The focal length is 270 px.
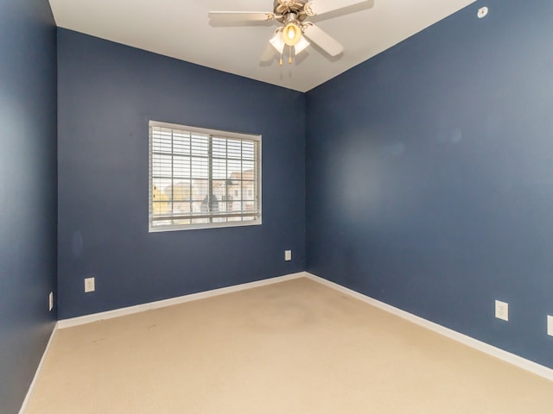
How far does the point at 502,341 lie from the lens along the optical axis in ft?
6.46

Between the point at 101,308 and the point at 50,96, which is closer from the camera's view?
the point at 50,96

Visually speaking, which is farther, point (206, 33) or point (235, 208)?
point (235, 208)

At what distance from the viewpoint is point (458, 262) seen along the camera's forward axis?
2232 millimetres

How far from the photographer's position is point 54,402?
60.4 inches

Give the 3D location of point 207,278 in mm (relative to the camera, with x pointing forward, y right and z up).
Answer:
(3178, -804, -834)

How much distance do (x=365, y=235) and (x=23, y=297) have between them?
2858 millimetres

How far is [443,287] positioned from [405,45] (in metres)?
2.27

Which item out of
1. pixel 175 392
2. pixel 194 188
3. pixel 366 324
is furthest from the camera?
pixel 194 188

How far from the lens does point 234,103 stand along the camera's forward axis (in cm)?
333

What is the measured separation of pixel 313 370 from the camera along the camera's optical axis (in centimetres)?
182

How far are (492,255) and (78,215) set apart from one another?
3.47 m

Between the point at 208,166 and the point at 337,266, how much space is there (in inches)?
79.0

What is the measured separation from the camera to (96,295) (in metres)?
2.58

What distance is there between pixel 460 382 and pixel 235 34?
10.5 ft

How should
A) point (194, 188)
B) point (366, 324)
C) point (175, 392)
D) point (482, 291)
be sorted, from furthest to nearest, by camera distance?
point (194, 188) > point (366, 324) > point (482, 291) > point (175, 392)

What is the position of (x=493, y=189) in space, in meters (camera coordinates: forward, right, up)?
(2.00, 1.60, 0.13)

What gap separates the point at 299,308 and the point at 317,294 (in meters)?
0.47

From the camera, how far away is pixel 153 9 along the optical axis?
7.19 feet

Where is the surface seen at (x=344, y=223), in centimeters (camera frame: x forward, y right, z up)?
(331, 83, -21)

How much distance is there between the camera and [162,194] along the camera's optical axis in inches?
115

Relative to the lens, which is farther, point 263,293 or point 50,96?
point 263,293

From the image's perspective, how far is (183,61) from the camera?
3000 mm
